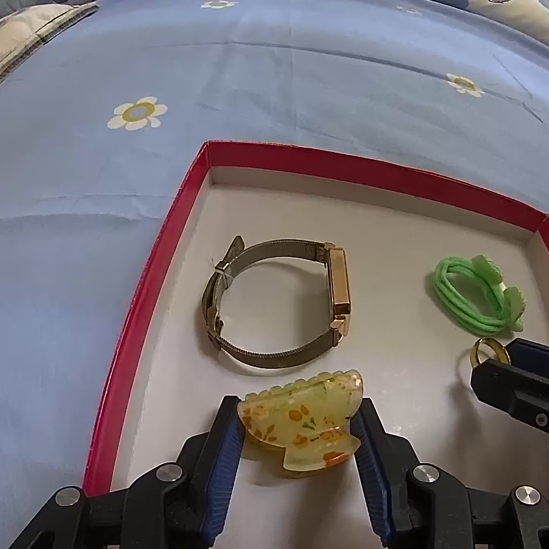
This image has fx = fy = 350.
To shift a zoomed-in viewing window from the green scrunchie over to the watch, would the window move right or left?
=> Left.
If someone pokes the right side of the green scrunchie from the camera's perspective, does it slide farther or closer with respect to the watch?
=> Closer.
